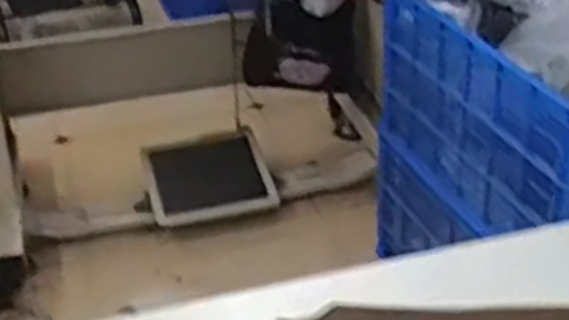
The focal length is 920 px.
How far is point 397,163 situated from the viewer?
1.630 meters

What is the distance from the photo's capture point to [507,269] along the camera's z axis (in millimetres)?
597

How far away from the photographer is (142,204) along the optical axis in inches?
73.30

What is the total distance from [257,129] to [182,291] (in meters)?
0.495

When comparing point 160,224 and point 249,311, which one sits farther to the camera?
point 160,224

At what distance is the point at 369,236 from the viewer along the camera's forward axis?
175.2cm

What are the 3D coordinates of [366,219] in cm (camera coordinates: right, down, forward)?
(16.0, 11.6, 180.7)

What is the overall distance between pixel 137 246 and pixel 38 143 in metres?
0.503

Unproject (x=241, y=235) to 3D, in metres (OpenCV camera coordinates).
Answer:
(-0.084, 0.149, 1.844)

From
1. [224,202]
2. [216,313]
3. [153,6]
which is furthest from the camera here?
[153,6]

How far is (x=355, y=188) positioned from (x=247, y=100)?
378mm

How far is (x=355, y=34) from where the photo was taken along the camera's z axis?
194.5 centimetres

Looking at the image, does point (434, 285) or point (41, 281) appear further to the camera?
point (41, 281)

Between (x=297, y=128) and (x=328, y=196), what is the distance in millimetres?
255

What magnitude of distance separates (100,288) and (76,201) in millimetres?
248

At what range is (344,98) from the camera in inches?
81.17

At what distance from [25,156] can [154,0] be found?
85.3 cm

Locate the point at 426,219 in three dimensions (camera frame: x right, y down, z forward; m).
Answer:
(0.242, 0.101, 1.563)

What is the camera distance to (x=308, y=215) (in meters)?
1.869

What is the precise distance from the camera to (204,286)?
1726 millimetres

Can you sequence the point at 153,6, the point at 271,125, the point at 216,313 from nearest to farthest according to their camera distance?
the point at 216,313 < the point at 271,125 < the point at 153,6

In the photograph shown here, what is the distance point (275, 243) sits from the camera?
1803mm

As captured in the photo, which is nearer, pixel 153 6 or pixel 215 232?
pixel 215 232
